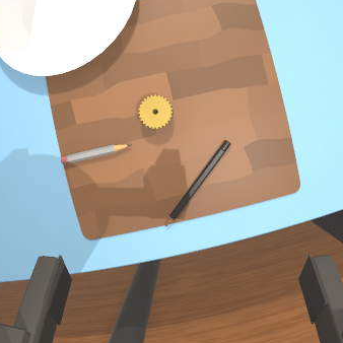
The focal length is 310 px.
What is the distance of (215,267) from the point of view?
3.485ft

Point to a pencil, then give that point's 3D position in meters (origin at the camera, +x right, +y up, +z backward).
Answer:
(199,182), at (0.034, -0.013, -0.379)

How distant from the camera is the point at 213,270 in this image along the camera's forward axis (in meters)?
1.042

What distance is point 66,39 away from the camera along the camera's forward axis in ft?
1.219

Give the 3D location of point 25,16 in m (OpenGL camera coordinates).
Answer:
(-0.213, 0.215, -0.371)

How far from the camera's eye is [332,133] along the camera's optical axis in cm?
37.3

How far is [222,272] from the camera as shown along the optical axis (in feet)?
3.301

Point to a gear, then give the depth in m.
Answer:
(153, 105), 0.357 m

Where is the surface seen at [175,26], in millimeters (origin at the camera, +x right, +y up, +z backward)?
(4, 185, -366)

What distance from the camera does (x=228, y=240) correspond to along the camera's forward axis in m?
0.397

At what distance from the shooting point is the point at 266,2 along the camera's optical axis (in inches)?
14.08

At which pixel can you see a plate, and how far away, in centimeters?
(62, 2), 36.6 centimeters

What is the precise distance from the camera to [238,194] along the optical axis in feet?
1.269
